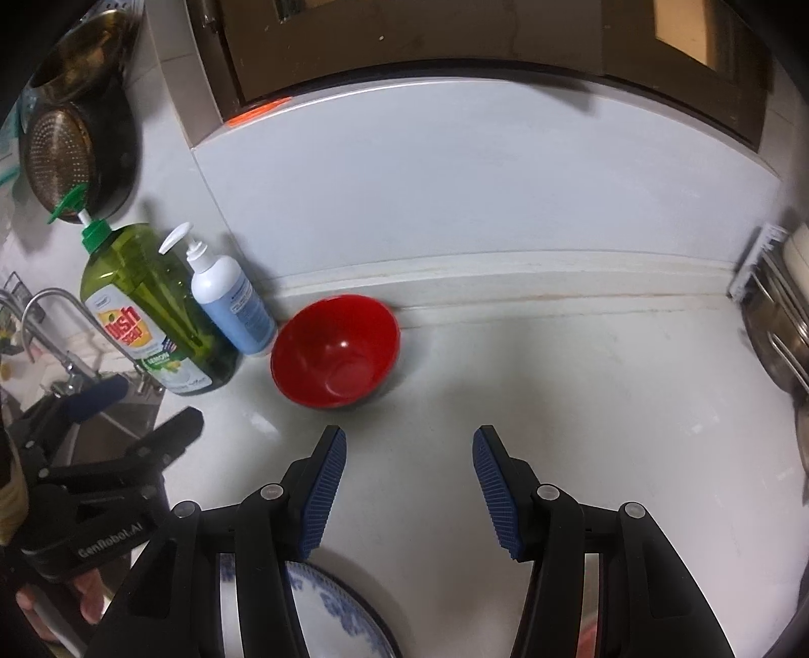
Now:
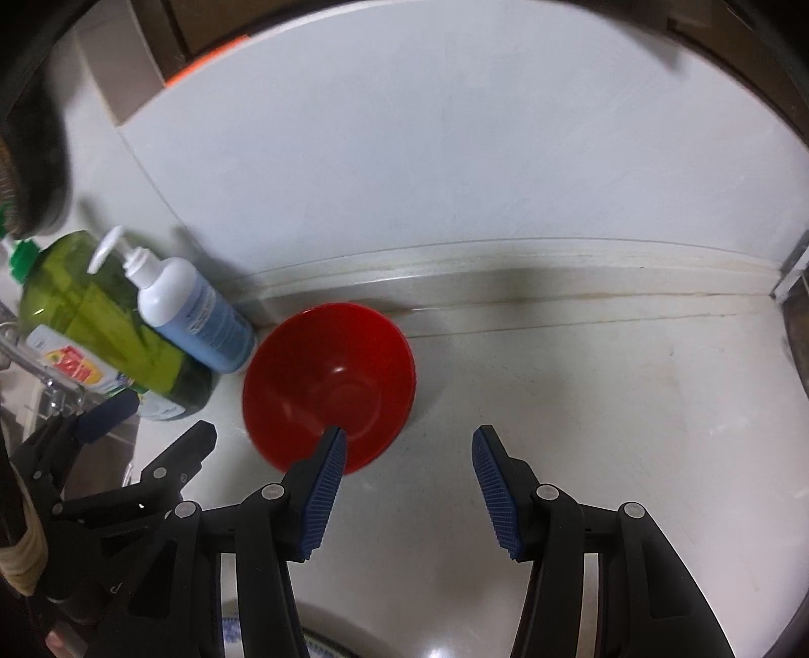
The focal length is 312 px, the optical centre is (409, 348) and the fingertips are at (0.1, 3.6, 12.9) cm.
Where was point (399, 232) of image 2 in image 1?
[393, 247]
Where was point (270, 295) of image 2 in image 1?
[292, 294]
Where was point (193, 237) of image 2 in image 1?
[237, 243]
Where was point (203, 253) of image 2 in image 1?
[243, 257]
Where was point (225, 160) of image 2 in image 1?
[273, 187]
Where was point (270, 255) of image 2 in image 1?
[293, 262]
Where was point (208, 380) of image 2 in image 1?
[233, 359]
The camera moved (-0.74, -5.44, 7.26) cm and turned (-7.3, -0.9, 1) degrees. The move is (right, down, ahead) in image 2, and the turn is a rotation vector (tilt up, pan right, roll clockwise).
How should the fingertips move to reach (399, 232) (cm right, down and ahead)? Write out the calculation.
Same point in image 1: (393, 247)
Lens distortion: small
With the camera's turn undone = (393, 247) rotated by (7.3, 0.9, -1) degrees = (395, 201)
Parallax in y = 201 - 232 = -31 px
Pixels from centre = 201 - 348 = -147 px
Depth = (focal length * move down - pixels from centre * move ahead) / parallax = (312 * (-5.44) - (-147) * 7.26) / (-31) = (-1697.28 - (-1067.22)) / (-31) = -630.06 / (-31) = 20.3 cm
Right of the camera ≈ -0.7 cm
Down from the camera ≈ -7.9 cm
Offset = (right, down, depth) - fingertips = (-0.7, -7.9, 20.3) - (0.1, 3.6, 12.9) = (-0.8, -11.5, 7.4) cm
Would closing now pinch that exact spot? no
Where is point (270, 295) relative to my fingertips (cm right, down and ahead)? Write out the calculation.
Same point in image 1: (292, 294)
Lens distortion: small
With the camera's turn undone = (292, 294) rotated by (7.3, 0.9, -1) degrees = (293, 254)
Parallax in y = 254 - 295 = -41 px
Pixels from centre = 254 - 348 = -94 px
Depth = (focal length * move down - pixels from centre * move ahead) / parallax = (312 * (-5.44) - (-94) * 7.26) / (-41) = (-1697.28 - (-682.44)) / (-41) = -1014.84 / (-41) = 24.8 cm
Right of the camera ≈ -12.0 cm
Down from the camera ≈ -4.5 cm
Offset = (right, down, depth) - fingertips = (-12.0, -4.5, 24.8) - (0.1, 3.6, 12.9) = (-12.1, -8.1, 11.9) cm
Would closing now pinch that exact spot? no
